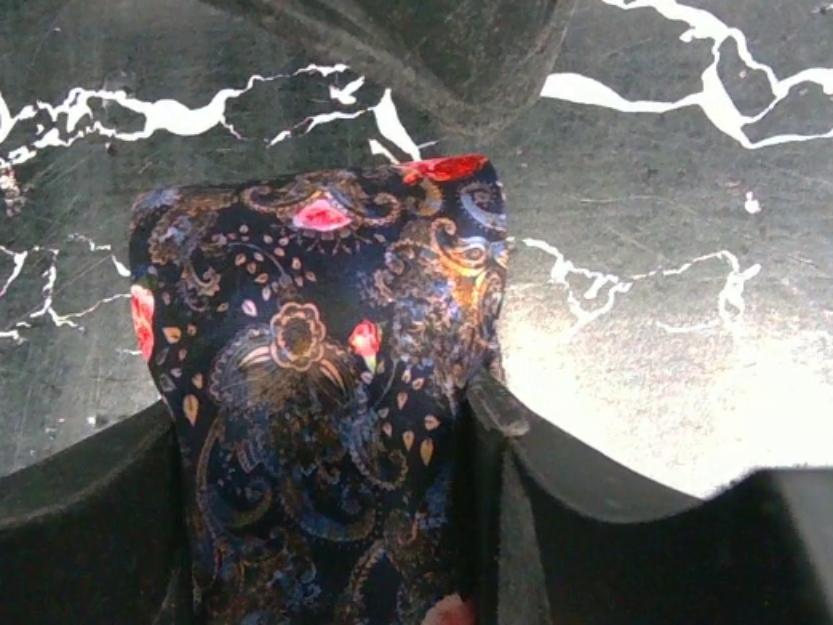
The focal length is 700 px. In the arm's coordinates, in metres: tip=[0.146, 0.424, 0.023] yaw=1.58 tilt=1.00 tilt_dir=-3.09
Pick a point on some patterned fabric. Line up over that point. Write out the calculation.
Patterned fabric: pixel (317, 290)
Spot straight below the gripper: (340, 371)
Offset right in the image: about 0.000 m
Offset up in the image: about 0.012 m
Image right, in the arm's axes = (cos(yaw), sin(yaw)) = (cos(1.58), sin(1.58)) = (-0.009, 1.000)
Image up, in the arm's axes = (-sin(yaw), cos(yaw)) = (-1.000, -0.009)
Move = offset right * image right + offset up * image up = 0.000 * (-0.009, 1.000) + 0.012 * (-1.000, -0.009) = (-0.012, 0.000) m
Target = tip + move = (0.146, 0.424) + (-0.012, 0.000) = (0.134, 0.424) m
Distance to move = sqrt((-0.012)^2 + 0.000^2) = 0.012 m
Lined up already (within 0.02 m)? 0.012 < 0.02, so yes
